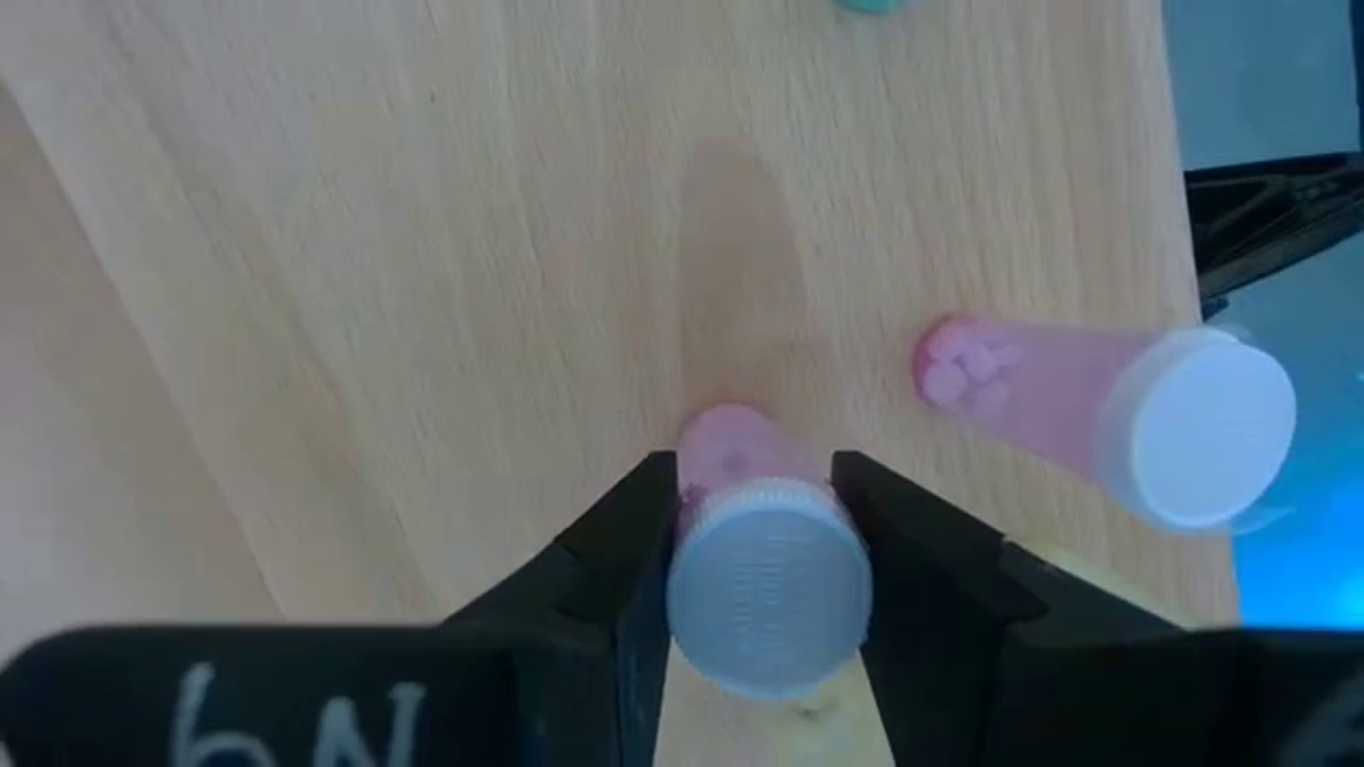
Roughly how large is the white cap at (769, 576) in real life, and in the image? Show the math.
Real span: about 2.7 cm
Endpoints: (769, 480), (769, 697)
Span in pixels = 697 - 480 = 217 px
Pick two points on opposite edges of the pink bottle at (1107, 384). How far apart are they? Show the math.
Real span: about 5.5 cm
Endpoints: (981, 317), (1275, 473)
Span in pixels = sqrt((1275 - 981)^2 + (473 - 317)^2) = 333 px
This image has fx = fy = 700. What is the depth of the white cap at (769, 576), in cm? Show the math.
Depth = focal length * real span / span in pixels = 700 * 2.7 / 217 = 8.7 cm
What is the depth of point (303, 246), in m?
0.120
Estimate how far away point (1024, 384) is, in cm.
11.3
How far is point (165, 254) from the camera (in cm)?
15.7
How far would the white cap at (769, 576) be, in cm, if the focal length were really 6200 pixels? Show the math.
Depth = focal length * real span / span in pixels = 6200 * 2.7 / 217 = 77.1 cm
